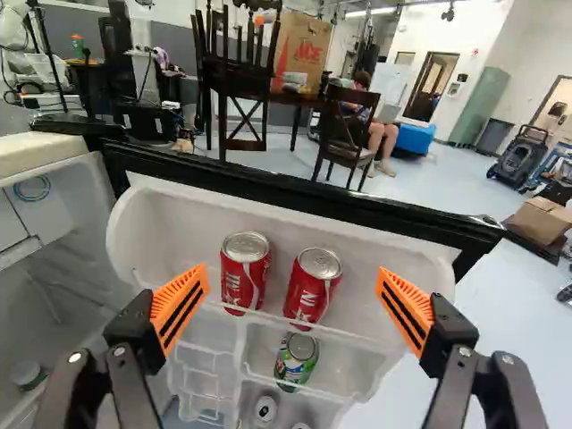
Q: Is the green can located at x=297, y=360 nearer to the camera than the surface at x=325, y=162, or the other way round?
A: green can located at x=297, y=360
Q: Range to the surface at x=414, y=367, in m? No need to be exact. Just the number.
A: 0.9
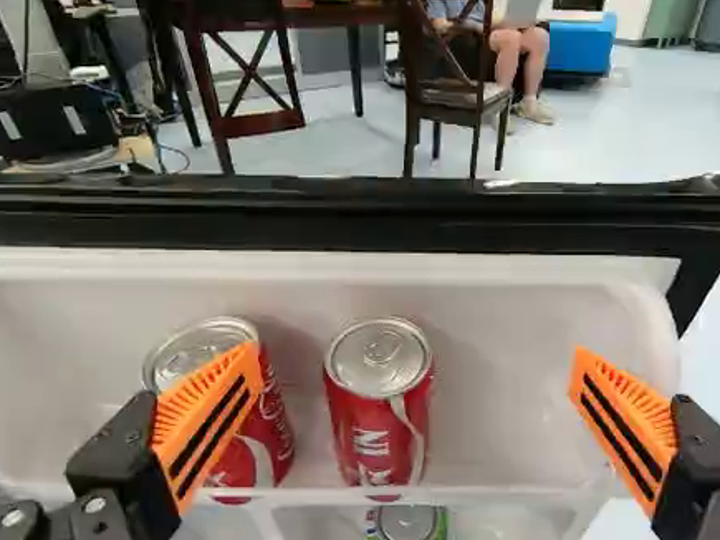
Q: Is the surface at x=595, y=146 nearer to the camera than the white door shelf located at x=535, y=333, or the other way round?
A: white door shelf located at x=535, y=333
Q: Range to the surface at x=63, y=161, in m? No need to be exact. Just the number.
A: 1.4
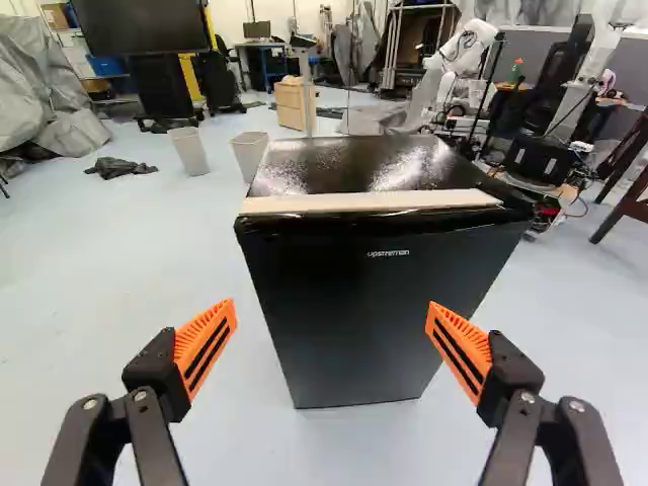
Q: Is the surface at x=451, y=400 nearer to the camera than the fridge located at x=354, y=168, or the other way round?
A: fridge located at x=354, y=168
Q: Range to the surface at x=83, y=402, in m? No need to be exact. Just the number.
A: 0.1
